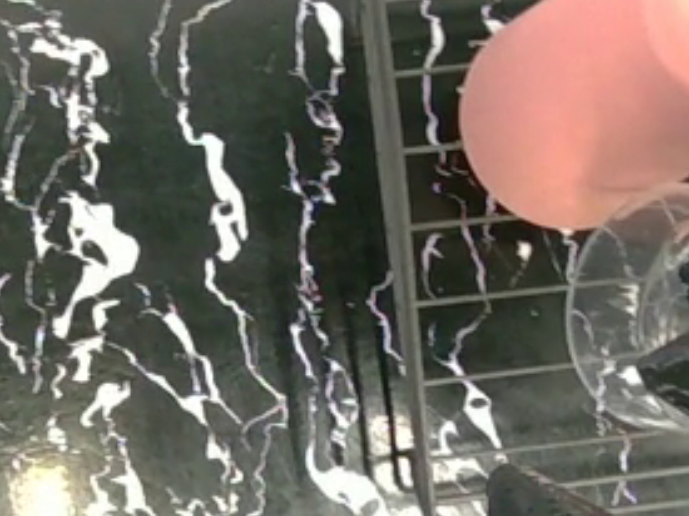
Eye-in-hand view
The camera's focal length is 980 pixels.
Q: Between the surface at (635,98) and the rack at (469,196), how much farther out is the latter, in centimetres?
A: Around 12.7 centimeters
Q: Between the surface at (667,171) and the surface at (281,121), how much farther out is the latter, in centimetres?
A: Around 8.7 centimeters
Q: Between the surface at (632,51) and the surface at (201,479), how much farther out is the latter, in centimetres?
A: Around 10.5 centimeters
